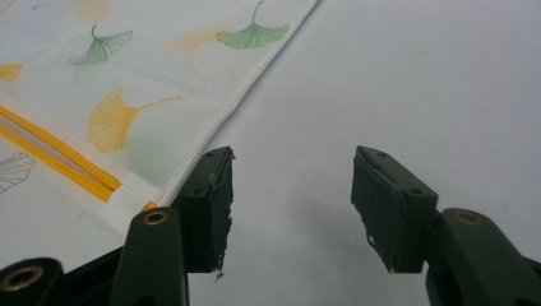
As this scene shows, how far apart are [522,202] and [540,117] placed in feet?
0.177

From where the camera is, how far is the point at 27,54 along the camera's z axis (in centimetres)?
24.4

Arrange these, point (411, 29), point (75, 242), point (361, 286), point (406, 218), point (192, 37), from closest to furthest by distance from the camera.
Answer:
point (406, 218) → point (361, 286) → point (75, 242) → point (411, 29) → point (192, 37)

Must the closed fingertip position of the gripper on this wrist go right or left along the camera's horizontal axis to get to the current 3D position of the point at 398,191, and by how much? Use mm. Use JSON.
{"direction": "right", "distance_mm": 24}

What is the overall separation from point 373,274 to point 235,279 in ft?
0.191

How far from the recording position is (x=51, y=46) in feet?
0.803

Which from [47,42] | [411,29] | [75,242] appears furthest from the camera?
[47,42]

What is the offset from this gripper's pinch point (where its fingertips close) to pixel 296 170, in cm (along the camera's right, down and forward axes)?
(0.5, 0.3, 3.2)

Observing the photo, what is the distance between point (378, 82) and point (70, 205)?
0.625 ft

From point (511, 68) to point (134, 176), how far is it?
0.227m

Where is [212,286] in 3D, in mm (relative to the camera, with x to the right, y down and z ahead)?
(-25, 58, 120)

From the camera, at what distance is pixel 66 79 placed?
21.4cm

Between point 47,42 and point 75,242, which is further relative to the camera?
point 47,42

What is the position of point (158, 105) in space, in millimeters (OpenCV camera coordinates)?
(-73, -31, 182)

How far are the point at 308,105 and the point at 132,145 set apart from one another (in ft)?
0.356

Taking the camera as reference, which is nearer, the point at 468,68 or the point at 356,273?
the point at 356,273

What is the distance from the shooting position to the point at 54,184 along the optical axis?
0.525 feet

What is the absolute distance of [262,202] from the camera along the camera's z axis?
0.138 meters

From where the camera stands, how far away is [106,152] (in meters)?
0.166

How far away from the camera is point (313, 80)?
0.579 ft

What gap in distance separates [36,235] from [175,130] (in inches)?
3.54

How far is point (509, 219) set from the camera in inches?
4.71

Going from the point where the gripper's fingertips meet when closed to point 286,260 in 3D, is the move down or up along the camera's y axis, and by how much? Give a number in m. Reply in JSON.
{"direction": "down", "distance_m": 0.041}

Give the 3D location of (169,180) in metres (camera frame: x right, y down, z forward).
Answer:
(-0.054, 0.015, 0.149)

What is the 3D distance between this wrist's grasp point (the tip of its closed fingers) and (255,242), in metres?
0.041

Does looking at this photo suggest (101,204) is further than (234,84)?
No

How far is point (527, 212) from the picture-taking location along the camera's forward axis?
0.396 feet
